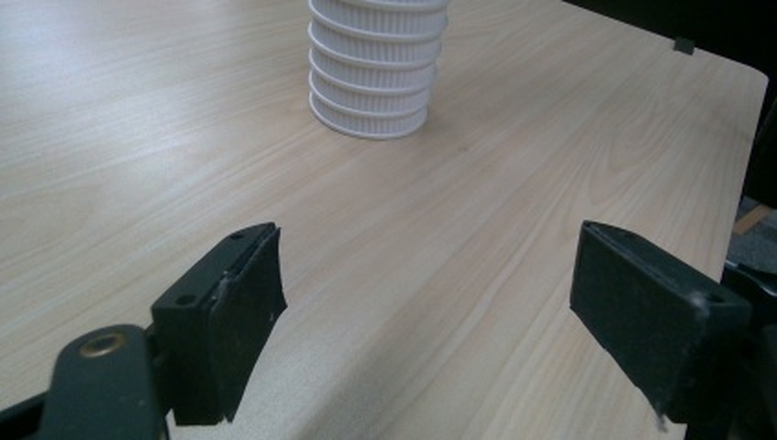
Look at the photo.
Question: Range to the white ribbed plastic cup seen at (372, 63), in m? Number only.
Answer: 0.208

